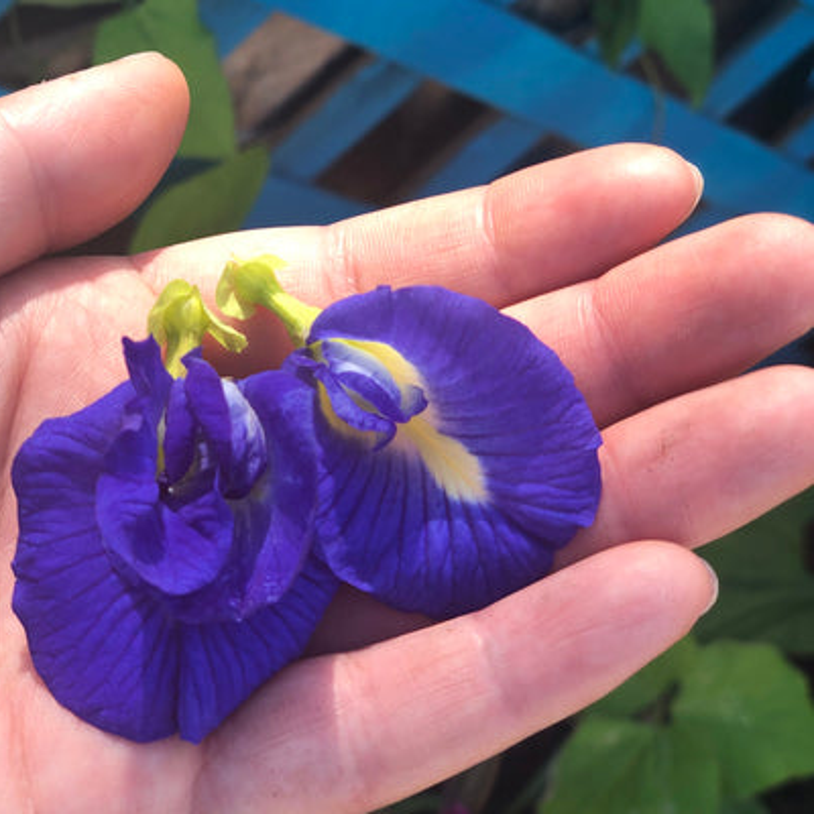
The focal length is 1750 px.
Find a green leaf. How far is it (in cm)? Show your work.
Location: (204, 202)
Opposite edges: (131, 247), (267, 165)
Size in the image = sqrt((267 - 131)^2 + (247 - 165)^2) = 159 px
Actual size: about 2.4 cm
Distance from the camera = focal length * actual size / size in the image = 1750 * 2.4 / 159 = 26.4 cm
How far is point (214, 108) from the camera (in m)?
0.27
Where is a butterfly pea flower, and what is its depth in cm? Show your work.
Location: (167, 542)
Opposite edges: (127, 737), (200, 314)
Size in the image = sqrt((200 - 127)^2 + (737 - 314)^2) = 429 px
Actual size: about 5.7 cm
Distance from the camera = focal length * actual size / size in the image = 1750 * 5.7 / 429 = 23.3 cm
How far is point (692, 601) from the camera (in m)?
0.22
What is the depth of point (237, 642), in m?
0.23
